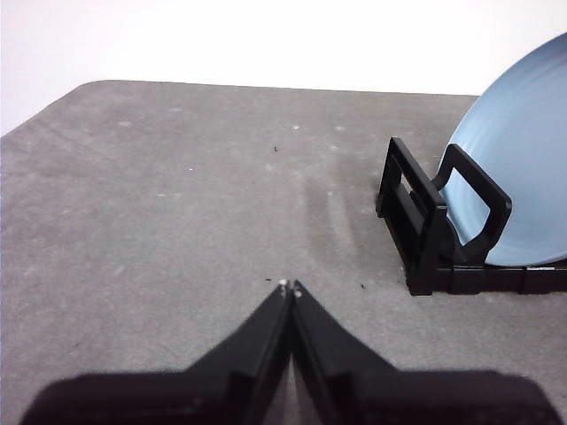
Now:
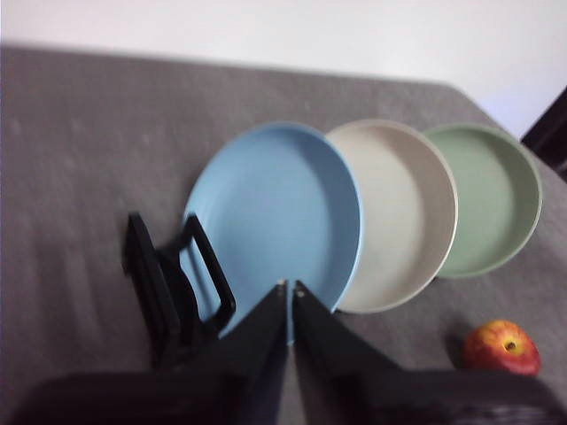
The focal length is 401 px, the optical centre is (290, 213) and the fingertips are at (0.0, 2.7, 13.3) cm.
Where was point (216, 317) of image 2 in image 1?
[484, 232]
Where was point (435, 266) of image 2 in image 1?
out of view
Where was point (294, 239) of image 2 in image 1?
out of view
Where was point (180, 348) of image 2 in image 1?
[439, 265]
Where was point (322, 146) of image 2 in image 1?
out of view
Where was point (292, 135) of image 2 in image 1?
out of view
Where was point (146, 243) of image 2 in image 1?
[409, 157]
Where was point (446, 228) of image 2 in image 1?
out of view
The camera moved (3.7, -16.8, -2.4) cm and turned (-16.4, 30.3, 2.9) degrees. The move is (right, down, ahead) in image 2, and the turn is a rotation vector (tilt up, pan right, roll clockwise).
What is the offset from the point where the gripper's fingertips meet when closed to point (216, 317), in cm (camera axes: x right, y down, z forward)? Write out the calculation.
Same point in image 1: (484, 232)
Lens distortion: small
Corrected for the turn = (484, 232) rotated by (16.4, -30.3, -2.9) degrees = (257, 113)
Shift in y = 113 - 317 = -204 px
Pixels from centre = 113 - 213 = -100 px
Depth = (focal length * move down - pixels from centre * move ahead) / shift = (401 * (-16.8) - (-100) * (-2.4)) / (-204) = (-6736.8 - 240) / (-204) = -6976.8 / (-204) = 34.2 cm
Right of the camera = (x - centre x) * depth / focal length = (216 - 290) * 34.2 / 401 = -6.3 cm
Down from the camera = (y - centre y) * depth / focal length = (317 - 213) * 34.2 / 401 = 8.9 cm
Offset = (right, down, depth) - fingertips = (-6.3, 8.9, 34.2) - (0.0, 2.7, 13.3) = (-6.3, 6.2, 20.9) cm
Would the fingertips close on that exact spot? no
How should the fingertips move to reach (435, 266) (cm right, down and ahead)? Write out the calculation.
Same point in image 1: out of view, so can't triangulate
Depth by eye ≈ 35.7 cm
Right of the camera = (x - centre x) * depth / focal length = (435 - 290) * 35.7 / 401 = 12.9 cm
Down from the camera = (y - centre y) * depth / focal length = (266 - 213) * 35.7 / 401 = 4.7 cm
Offset = (right, down, depth) - fingertips = (12.9, 4.7, 35.7) - (0.0, 2.7, 13.3) = (12.9, 2.0, 22.4) cm
Would the fingertips close on that exact spot? no
